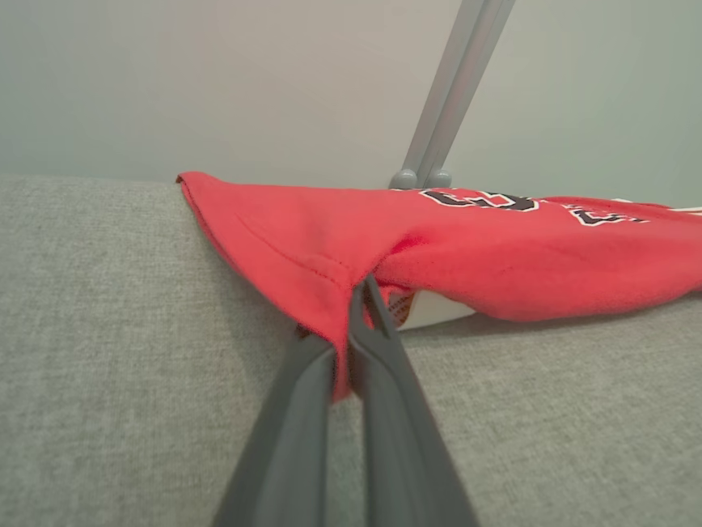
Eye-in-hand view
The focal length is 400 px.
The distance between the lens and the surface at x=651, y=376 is 0.132 m.
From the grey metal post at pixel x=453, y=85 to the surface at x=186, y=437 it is 0.519 m.
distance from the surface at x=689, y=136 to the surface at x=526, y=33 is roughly 0.446 m
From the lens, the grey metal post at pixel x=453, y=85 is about 0.499 m away.
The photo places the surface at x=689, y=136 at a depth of 0.699 m.
